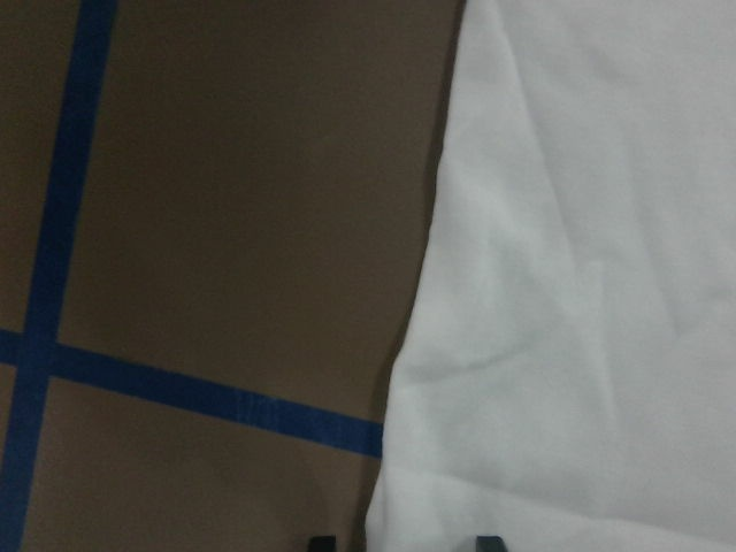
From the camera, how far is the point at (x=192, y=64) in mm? 142 mm
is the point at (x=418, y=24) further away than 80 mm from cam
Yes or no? yes
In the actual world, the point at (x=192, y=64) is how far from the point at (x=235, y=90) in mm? 13 mm
